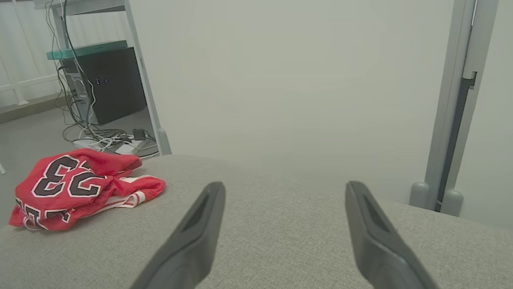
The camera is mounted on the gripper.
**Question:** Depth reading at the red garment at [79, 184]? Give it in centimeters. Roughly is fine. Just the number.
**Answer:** 43

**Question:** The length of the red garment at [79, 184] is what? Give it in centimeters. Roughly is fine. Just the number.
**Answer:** 21

